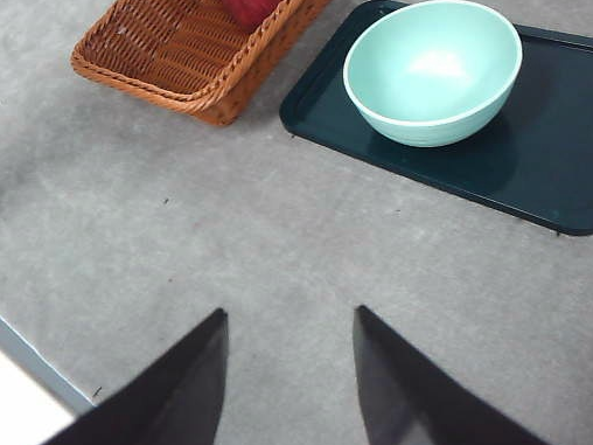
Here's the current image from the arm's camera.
the on-screen vertical direction for getting the dark tray at (555, 164) to the teal bowl at (431, 71) is up
To place the dark tray at (555, 164) at the teal bowl at (431, 71), the robot would have to move it horizontally to the left in the image.
